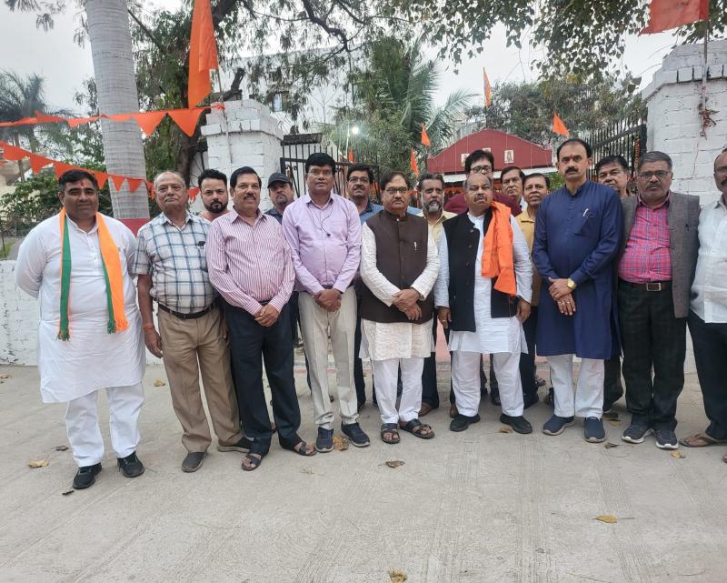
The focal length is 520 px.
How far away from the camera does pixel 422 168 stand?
20.3 meters

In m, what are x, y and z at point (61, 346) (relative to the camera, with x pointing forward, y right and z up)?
(3.22, -1.88, -0.34)

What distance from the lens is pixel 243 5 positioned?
10.6m

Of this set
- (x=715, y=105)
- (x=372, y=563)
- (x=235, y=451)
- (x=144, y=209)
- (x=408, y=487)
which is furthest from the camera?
(x=144, y=209)

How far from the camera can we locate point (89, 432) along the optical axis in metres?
3.37

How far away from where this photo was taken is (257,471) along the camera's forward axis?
3.37 m

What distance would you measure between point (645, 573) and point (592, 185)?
2423 millimetres

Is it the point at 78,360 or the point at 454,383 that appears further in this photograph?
the point at 454,383

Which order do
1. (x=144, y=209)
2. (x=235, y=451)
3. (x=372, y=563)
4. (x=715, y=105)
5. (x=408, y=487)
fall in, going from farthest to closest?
1. (x=144, y=209)
2. (x=715, y=105)
3. (x=235, y=451)
4. (x=408, y=487)
5. (x=372, y=563)

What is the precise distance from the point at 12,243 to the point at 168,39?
5.84 metres

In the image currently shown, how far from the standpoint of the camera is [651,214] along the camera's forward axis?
11.5ft

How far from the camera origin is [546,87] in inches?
315

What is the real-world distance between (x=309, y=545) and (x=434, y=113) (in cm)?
1996

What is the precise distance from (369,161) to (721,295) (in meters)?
14.9

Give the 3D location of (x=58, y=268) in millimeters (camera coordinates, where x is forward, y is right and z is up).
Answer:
(3186, -1880, 140)

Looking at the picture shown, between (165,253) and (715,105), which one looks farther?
(715,105)

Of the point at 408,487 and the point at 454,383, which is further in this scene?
the point at 454,383

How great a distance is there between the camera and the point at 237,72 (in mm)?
11039

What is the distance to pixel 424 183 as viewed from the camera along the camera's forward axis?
4.27 m

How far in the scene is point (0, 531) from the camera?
9.18 ft

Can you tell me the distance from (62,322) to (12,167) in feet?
68.5

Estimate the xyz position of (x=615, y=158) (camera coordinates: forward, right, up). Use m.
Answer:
(4.16, 2.03, 1.07)

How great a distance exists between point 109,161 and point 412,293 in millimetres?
3874
